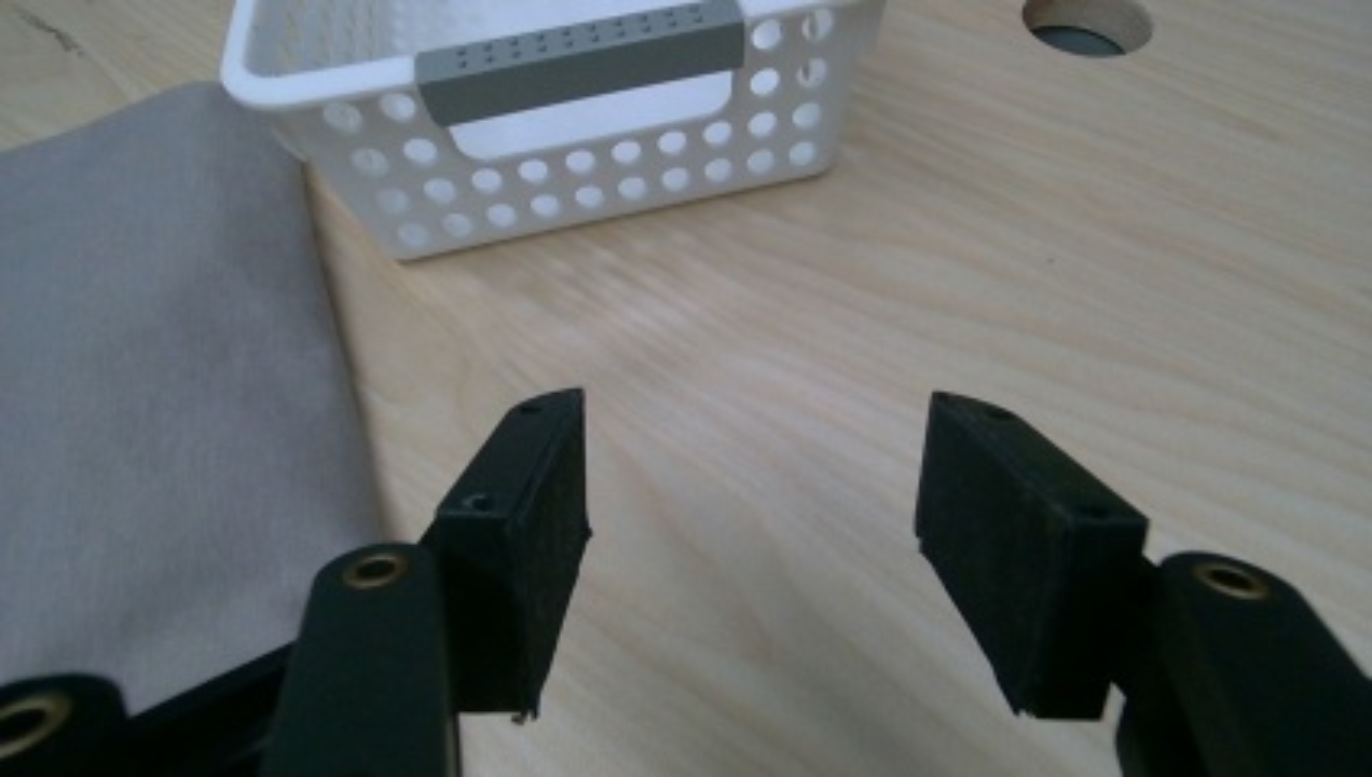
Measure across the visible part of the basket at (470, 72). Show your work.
Actual size: about 15.5 cm
Edge pixels: (279, 129), (836, 129)
Size in the image = 836 - 279 = 557 px
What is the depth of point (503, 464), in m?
0.079
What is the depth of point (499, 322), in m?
0.218
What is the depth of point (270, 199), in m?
0.226
